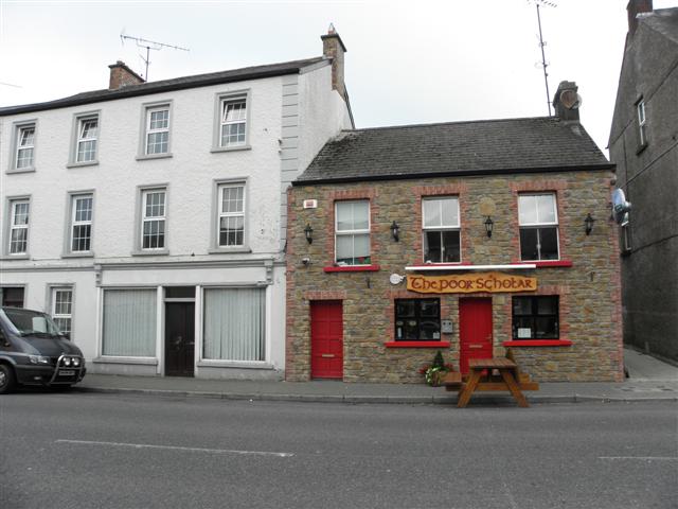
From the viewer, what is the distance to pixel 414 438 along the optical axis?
7.60 meters

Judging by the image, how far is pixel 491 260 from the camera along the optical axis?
46.3 feet

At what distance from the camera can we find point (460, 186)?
14.5m

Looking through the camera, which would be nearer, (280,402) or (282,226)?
(280,402)

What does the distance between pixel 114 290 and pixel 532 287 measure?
1247 cm

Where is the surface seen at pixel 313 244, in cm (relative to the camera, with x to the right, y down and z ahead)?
(-73, -28, 1499)

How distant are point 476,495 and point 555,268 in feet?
32.6

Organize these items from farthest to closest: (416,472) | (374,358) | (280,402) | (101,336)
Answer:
1. (101,336)
2. (374,358)
3. (280,402)
4. (416,472)

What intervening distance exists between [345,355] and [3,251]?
1257 cm

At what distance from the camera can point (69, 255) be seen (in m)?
17.3

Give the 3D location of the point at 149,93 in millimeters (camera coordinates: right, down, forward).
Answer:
(-6108, -5185, 17234)

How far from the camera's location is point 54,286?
57.6ft

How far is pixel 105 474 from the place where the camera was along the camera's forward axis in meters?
5.82

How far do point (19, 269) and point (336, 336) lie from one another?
11.2 m

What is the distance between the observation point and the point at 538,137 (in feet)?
51.9

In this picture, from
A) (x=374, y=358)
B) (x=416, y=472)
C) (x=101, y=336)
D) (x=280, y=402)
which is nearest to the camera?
(x=416, y=472)

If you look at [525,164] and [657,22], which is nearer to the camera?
[525,164]

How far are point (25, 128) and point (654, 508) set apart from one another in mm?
21078

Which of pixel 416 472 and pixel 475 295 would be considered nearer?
pixel 416 472

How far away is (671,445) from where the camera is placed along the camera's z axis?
22.6 ft

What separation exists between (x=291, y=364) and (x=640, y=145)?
13.7 m

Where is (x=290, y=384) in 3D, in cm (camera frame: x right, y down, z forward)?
(-128, 345, 1417)

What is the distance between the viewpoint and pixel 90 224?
1745cm
